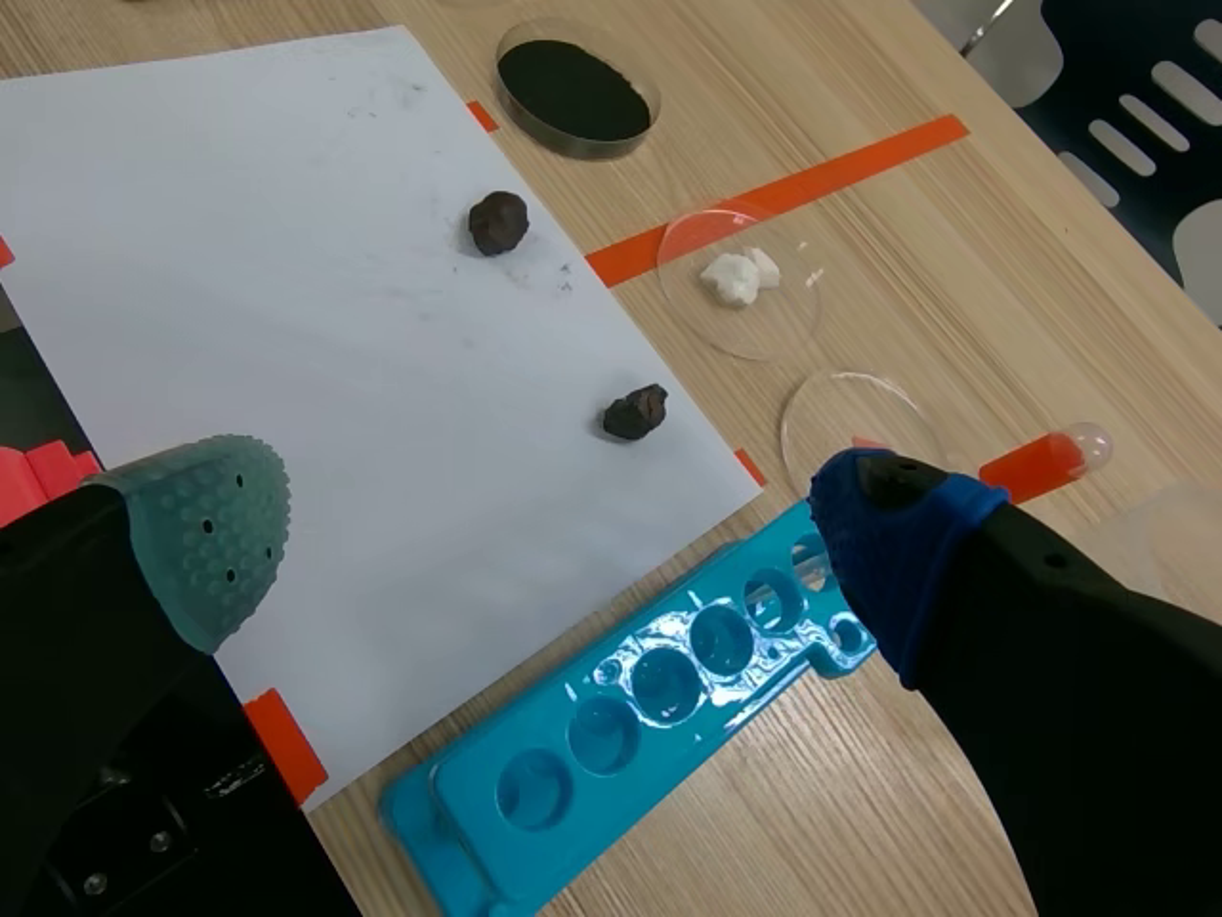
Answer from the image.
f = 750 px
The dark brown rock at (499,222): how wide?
approx. 27 mm
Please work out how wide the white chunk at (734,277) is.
approx. 28 mm
